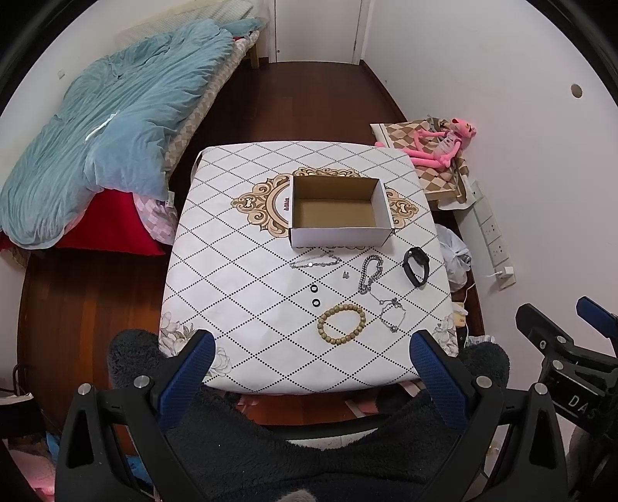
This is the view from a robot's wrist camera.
At which pixel can you see a black wristband, and how far away, in centimeters?
(415, 267), 44.3 centimeters
Point to the table.
(240, 270)
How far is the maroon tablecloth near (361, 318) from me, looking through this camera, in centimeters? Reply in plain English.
I can't find the maroon tablecloth in this picture.
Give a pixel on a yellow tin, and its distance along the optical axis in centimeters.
I don't see a yellow tin.
Locate a small stud and estimate the distance from the camera (centimeters).
(347, 274), 42.8 centimeters
